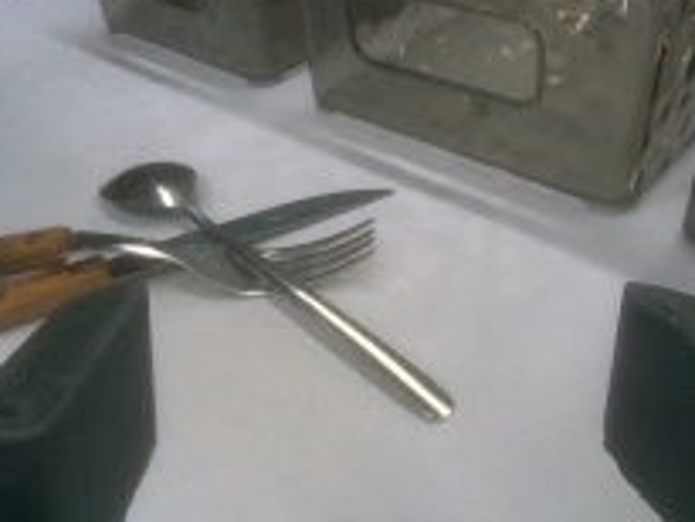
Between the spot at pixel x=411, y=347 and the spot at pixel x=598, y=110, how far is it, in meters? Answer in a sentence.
The spot at pixel x=411, y=347 lies at a distance from the spot at pixel x=598, y=110 of about 0.096 m.
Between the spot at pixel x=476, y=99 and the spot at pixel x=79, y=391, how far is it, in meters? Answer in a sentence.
The spot at pixel x=476, y=99 lies at a distance from the spot at pixel x=79, y=391 of about 0.221 m.
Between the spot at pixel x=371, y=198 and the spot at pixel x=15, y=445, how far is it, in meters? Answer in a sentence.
The spot at pixel x=371, y=198 lies at a distance from the spot at pixel x=15, y=445 of about 0.222 m.
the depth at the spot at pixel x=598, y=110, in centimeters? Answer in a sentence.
The distance between the lens and the spot at pixel x=598, y=110 is 23.7 cm.
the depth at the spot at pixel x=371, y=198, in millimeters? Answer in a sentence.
The z-distance from the camera to the spot at pixel x=371, y=198 is 278 mm.
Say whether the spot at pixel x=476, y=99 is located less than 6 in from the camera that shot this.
No
